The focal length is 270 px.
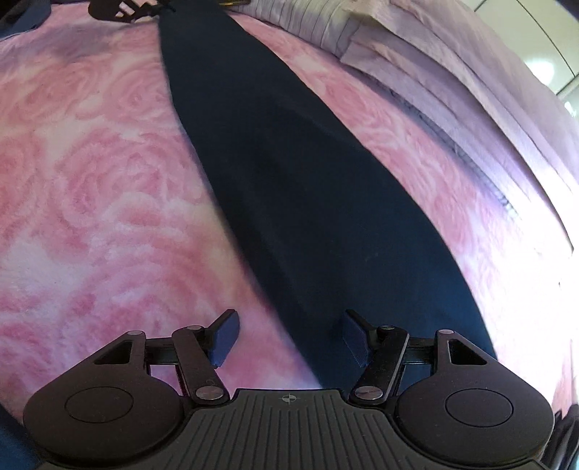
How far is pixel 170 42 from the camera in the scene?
19.4 centimetres

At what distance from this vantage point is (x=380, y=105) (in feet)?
1.014

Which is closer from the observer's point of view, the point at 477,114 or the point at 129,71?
the point at 129,71

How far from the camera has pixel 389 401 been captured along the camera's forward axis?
5.4 centimetres

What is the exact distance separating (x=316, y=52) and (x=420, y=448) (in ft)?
1.446

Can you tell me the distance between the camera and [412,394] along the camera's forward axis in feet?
0.172

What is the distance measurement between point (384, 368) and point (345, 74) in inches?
15.21

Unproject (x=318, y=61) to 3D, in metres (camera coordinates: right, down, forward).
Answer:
(0.052, -0.261, 0.303)

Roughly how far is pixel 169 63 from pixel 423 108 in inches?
16.92

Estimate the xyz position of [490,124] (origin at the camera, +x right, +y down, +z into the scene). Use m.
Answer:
(0.397, -0.236, 0.348)

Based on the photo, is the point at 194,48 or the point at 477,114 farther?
the point at 477,114

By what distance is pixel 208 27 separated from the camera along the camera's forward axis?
23.1cm

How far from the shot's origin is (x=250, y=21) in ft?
0.939

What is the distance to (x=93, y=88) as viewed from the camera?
13.4 cm

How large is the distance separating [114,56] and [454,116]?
21.05 inches

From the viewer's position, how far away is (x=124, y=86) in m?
0.149
